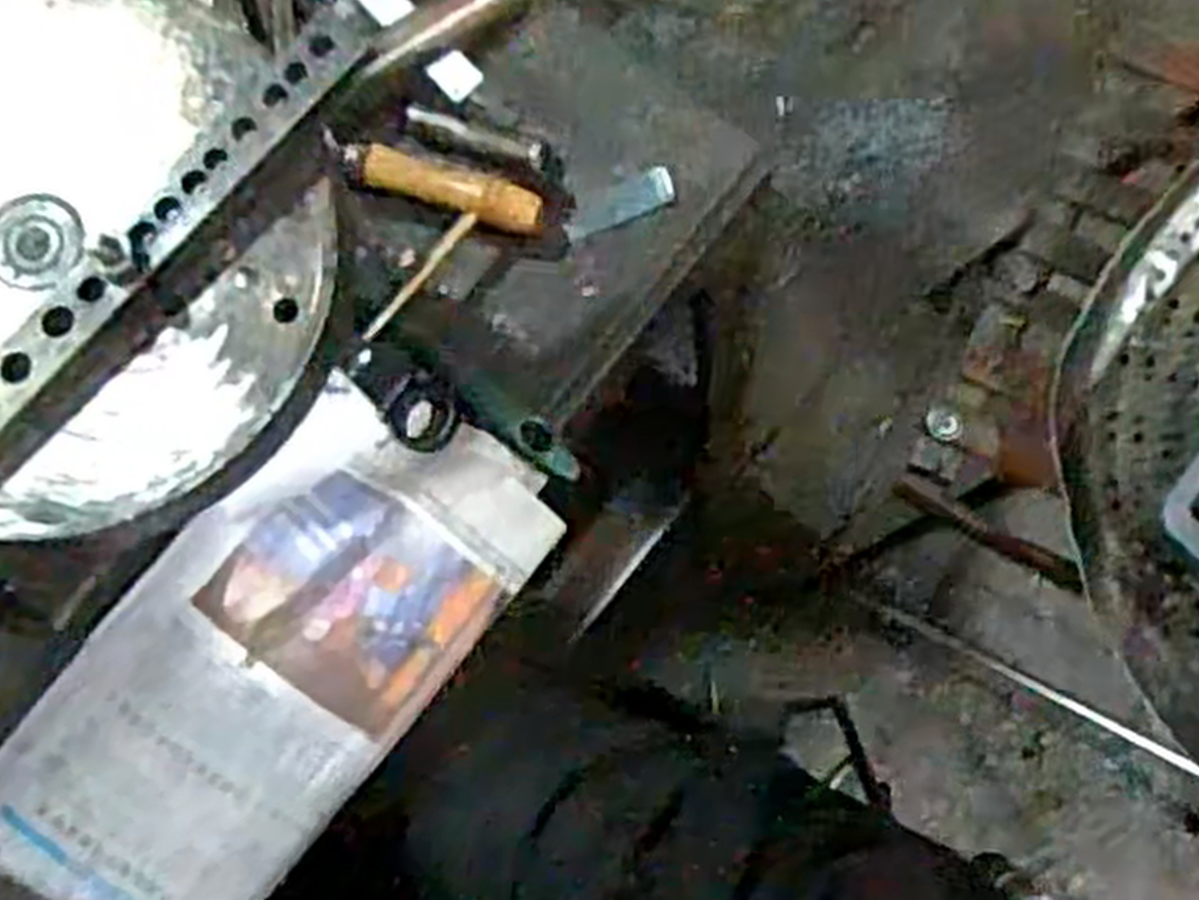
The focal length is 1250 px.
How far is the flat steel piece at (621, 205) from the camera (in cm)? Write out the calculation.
Edges: (564, 230), (675, 186)
Actual span parallel to the image plane ≈ 5.1 cm
Span in pixels = sqrt((675 - 564)^2 + (230 - 186)^2) = 119 px
Depth = focal length * actual span / span in pixels = 1250 * 5.1 / 119 = 53.6 cm
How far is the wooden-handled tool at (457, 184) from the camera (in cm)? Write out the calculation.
Edges: (343, 153), (548, 220)
Actual span parallel to the image plane ≈ 9.1 cm
Span in pixels = sqrt((548 - 343)^2 + (220 - 153)^2) = 216 px
Depth = focal length * actual span / span in pixels = 1250 * 9.1 / 216 = 52.7 cm
